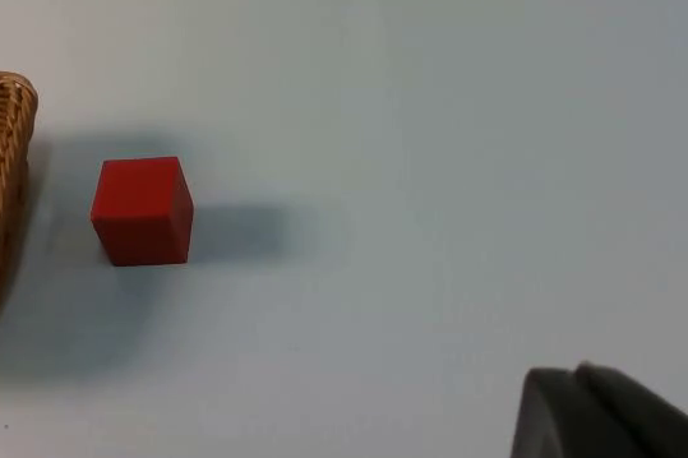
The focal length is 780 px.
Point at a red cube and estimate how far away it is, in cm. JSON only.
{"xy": [142, 214], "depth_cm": 46.2}
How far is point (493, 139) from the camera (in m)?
0.539
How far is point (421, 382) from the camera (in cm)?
42.8
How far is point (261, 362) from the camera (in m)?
0.448
